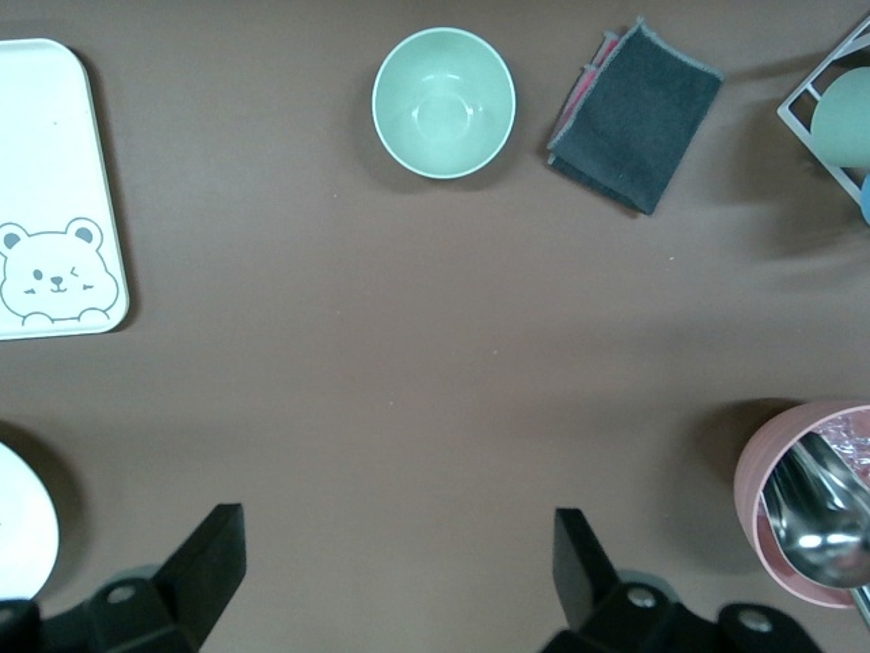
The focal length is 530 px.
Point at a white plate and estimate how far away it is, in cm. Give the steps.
Location: (61, 271)
Edge pixels: (64, 48), (64, 333)
Apparent size = 333 - 48 = 285 px
Real size ≈ 26.6 cm
Distance = focal length * real size / apparent size = 530 * 26.6 / 285 = 49.5 cm
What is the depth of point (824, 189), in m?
0.51
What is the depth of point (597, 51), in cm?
48.2
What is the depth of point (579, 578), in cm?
12.0
